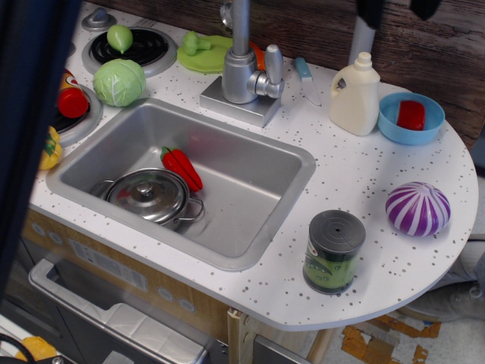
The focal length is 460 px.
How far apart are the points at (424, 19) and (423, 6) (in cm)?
1.2
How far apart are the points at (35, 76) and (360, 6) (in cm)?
34.3
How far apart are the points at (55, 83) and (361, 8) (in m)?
0.338
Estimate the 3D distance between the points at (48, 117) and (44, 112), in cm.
0.3
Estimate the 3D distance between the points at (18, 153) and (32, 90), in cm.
2.4
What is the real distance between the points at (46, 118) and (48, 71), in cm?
1.8
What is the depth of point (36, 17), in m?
0.147
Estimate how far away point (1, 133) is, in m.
0.157
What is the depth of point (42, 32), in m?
0.152
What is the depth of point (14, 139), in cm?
16.2
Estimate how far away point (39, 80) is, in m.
0.159
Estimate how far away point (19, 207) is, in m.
0.178
